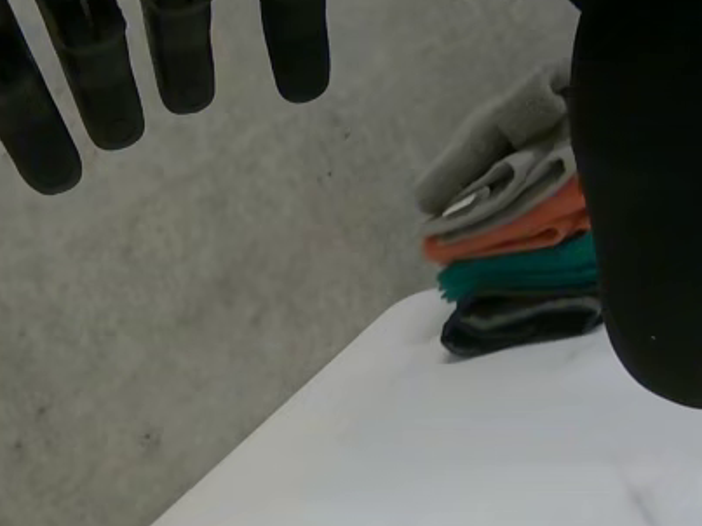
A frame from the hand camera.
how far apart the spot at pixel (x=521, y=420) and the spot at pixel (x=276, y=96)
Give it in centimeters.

roughly 59.2 cm

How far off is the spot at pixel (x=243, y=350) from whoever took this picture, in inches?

Maybe 32.5 in.

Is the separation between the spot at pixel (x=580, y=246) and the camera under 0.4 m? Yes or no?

no

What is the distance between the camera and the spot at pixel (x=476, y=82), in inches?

50.0 in or so.

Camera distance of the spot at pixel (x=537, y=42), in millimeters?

About 1445 mm.

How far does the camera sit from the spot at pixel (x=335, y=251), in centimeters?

Close to 96.0 cm.

